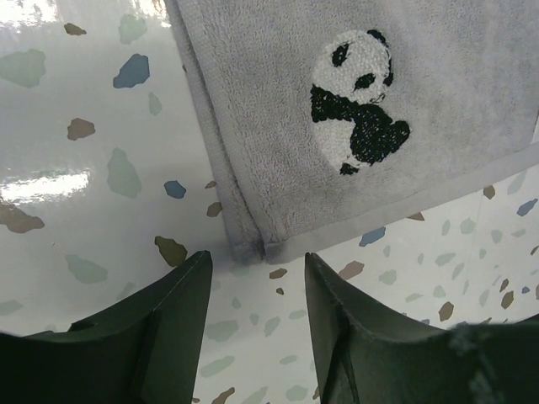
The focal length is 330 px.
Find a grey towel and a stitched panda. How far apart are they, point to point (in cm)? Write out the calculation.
Grey towel: pixel (352, 115), depth ~ 16.2 cm
Stitched panda: pixel (356, 135), depth ~ 16.6 cm
Difference across the image ~ 0.9 cm
Depth difference = 16.6 - 16.2 = 0.4 cm
Total distance = sqrt(difference across the image**2 + depth difference**2) = sqrt(0.9**2 + 0.4**2) = 1.0 cm
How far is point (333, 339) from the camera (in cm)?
8.2
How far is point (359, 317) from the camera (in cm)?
7.6
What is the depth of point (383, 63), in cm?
15.6
